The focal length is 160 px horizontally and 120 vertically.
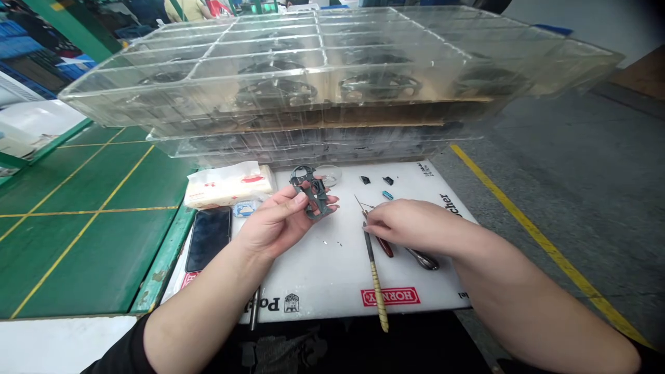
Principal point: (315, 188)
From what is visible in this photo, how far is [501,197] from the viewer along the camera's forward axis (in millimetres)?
1235

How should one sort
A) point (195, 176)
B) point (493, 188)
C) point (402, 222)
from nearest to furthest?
point (402, 222), point (195, 176), point (493, 188)

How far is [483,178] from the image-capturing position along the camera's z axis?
1.323 metres

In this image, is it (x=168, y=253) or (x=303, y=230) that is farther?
(x=168, y=253)

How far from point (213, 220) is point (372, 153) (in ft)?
1.352

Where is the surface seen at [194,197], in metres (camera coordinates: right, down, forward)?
(-0.246, 0.024, 0.332)

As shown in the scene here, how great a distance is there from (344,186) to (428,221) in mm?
216

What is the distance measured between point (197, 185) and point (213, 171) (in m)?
0.058

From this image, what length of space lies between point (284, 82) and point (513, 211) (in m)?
1.809

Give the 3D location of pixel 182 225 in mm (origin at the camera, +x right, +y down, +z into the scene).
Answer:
(-304, 110, 372)

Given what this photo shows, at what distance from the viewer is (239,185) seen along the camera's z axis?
34.0 centimetres

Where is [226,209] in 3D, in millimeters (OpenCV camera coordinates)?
(-200, 62, 367)

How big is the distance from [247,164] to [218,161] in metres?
0.064

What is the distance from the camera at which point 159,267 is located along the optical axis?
1.056ft

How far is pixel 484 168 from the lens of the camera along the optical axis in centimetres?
137.2

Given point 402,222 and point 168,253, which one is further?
point 168,253

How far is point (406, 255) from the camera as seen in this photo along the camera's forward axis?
291mm

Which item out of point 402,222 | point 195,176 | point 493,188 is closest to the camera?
point 402,222

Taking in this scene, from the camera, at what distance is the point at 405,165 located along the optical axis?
42.9 centimetres

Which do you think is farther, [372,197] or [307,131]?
[372,197]

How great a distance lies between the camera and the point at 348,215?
347 mm

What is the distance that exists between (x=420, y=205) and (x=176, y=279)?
1.506 feet

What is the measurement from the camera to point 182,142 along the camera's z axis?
0.303m
